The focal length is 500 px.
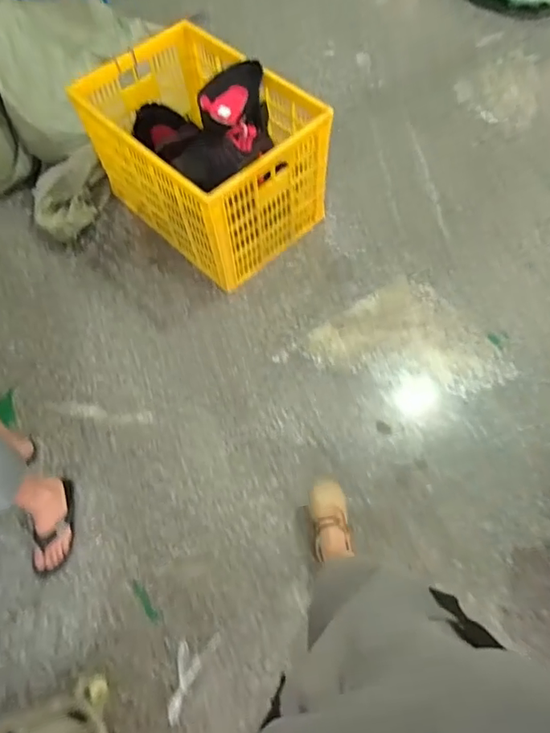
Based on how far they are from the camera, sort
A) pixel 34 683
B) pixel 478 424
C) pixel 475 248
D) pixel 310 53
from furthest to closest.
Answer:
pixel 310 53
pixel 475 248
pixel 478 424
pixel 34 683

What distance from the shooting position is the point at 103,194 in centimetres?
181.2

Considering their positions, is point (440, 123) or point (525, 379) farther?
point (440, 123)

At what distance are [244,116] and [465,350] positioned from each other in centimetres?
93.1

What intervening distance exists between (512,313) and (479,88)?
1181mm

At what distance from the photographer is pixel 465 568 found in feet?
4.023

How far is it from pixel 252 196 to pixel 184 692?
1241 mm

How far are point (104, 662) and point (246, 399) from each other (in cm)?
73.2

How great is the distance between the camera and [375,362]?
1.503 metres

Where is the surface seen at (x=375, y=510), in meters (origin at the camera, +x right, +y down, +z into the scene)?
(0.265, 0.379, 1.321)

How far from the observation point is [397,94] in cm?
213.8

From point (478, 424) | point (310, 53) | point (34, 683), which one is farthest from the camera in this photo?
point (310, 53)

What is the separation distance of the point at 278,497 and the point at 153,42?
1.489 meters

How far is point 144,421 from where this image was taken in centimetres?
143.9

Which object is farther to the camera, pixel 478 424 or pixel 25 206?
pixel 25 206

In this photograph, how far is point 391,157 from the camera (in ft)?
6.294

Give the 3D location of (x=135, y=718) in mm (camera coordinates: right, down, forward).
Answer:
(-307, 774, 1106)

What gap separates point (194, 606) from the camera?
1.203 metres

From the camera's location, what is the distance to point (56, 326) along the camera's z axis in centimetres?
158.2

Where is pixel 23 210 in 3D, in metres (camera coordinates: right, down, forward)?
(-0.923, -0.575, 1.848)

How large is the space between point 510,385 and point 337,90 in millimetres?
1441

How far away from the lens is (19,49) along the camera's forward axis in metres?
1.736

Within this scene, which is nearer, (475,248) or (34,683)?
(34,683)
